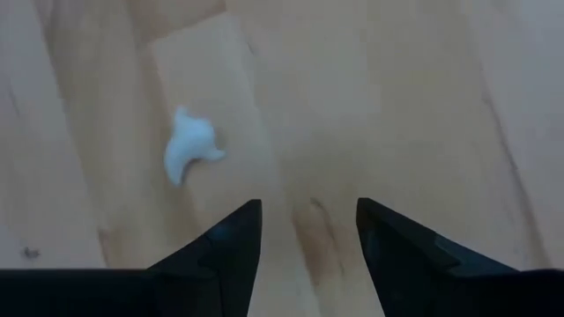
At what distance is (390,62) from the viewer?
0.385 feet

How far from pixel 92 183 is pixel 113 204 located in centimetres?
1.5

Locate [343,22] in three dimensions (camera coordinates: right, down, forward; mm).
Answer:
(25, -58, 120)

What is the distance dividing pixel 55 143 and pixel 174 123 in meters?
0.061

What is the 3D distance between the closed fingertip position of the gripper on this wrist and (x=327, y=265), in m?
0.028

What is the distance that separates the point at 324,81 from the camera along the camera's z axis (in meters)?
0.120

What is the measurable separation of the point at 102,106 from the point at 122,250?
0.068 m

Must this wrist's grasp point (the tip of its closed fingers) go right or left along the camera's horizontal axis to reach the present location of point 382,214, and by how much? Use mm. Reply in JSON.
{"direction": "right", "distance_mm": 21}

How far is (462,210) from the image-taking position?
0.113 m

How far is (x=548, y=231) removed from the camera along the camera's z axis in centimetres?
10.8

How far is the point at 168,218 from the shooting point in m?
0.128

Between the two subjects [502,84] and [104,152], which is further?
[104,152]

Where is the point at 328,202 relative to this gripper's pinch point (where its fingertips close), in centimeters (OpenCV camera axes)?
(0.8, -0.1, 1.0)

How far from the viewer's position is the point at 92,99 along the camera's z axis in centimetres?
13.4

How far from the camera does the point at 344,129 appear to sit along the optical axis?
4.69 inches

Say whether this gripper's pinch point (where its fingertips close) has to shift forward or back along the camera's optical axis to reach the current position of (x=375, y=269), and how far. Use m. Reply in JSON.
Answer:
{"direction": "back", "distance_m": 0.019}

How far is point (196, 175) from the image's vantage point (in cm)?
12.7

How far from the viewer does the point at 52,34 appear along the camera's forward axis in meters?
0.138

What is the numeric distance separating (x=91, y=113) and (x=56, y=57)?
3.3cm

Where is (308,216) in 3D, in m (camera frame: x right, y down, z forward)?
(0.011, 0.023, 0.120)

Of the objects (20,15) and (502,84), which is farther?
(20,15)

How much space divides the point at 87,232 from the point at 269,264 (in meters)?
0.087

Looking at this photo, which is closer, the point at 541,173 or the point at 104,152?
the point at 541,173

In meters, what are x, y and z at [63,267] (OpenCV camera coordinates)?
(-0.105, 0.051, 0.134)

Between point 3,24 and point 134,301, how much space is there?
0.181 metres
